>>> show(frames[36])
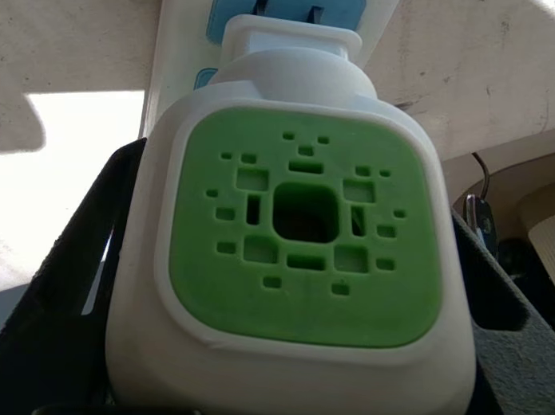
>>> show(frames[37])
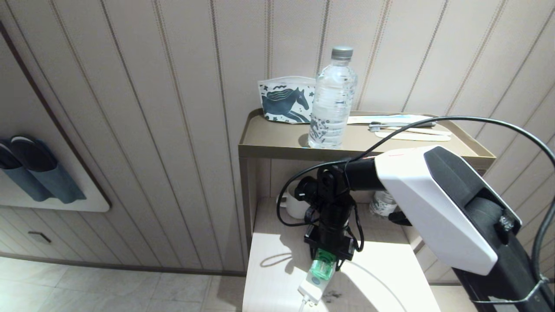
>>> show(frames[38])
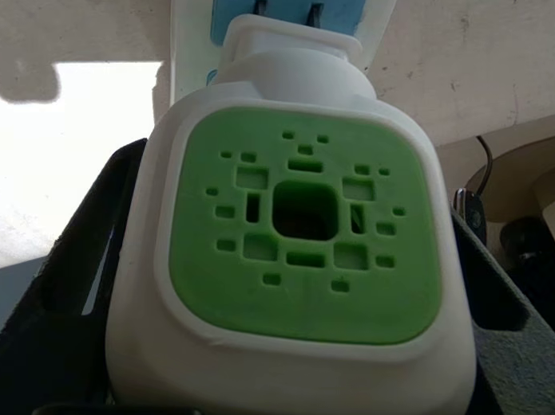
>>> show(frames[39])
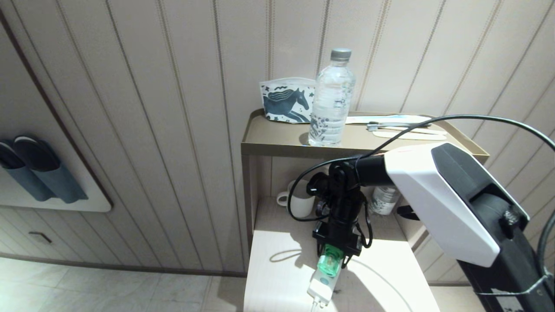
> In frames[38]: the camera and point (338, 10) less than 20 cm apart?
Yep
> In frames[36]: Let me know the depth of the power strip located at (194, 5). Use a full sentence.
The power strip located at (194, 5) sits 14.3 cm from the camera.
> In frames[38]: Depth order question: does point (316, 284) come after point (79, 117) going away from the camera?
Nope
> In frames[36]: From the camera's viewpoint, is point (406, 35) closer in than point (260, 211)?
Nope
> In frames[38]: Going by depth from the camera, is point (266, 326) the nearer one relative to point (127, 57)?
Yep
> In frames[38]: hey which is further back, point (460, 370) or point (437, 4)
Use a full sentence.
Of point (460, 370) and point (437, 4), the more distant from the viewpoint is point (437, 4).
